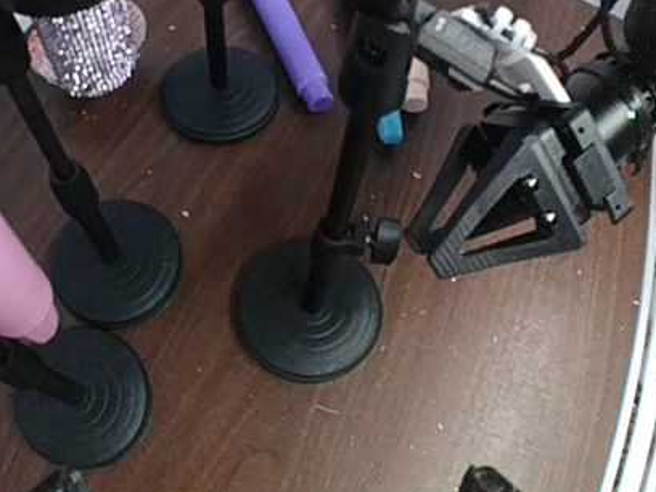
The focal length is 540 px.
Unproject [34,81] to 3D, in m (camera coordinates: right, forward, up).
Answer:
(-0.300, 0.483, 0.169)

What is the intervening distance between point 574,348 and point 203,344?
31.0cm

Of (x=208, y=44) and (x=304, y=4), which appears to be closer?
(x=208, y=44)

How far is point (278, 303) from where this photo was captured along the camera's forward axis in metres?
0.403

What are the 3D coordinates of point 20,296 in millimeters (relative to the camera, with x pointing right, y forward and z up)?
(-105, 165, -19)

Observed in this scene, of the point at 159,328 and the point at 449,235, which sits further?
the point at 159,328

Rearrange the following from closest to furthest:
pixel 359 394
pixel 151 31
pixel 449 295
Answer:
pixel 359 394 < pixel 449 295 < pixel 151 31

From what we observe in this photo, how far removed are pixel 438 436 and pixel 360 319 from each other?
4.30 inches

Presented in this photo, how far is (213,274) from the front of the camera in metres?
0.423

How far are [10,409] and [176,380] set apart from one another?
136mm

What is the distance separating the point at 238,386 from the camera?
0.390m

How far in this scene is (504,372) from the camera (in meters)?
0.419

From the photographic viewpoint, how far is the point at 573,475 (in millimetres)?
390

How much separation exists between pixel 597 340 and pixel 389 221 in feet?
0.893

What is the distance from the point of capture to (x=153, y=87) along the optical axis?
49.1 centimetres

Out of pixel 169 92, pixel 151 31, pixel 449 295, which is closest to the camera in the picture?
pixel 449 295

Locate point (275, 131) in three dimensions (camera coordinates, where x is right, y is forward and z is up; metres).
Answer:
(-0.047, 0.486, 0.105)

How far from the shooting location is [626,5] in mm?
678

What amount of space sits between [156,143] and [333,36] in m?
0.221

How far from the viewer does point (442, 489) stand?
0.377m

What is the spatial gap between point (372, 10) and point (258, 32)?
419mm

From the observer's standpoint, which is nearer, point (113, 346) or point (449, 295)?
point (113, 346)

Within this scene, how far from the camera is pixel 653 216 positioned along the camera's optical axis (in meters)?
0.503
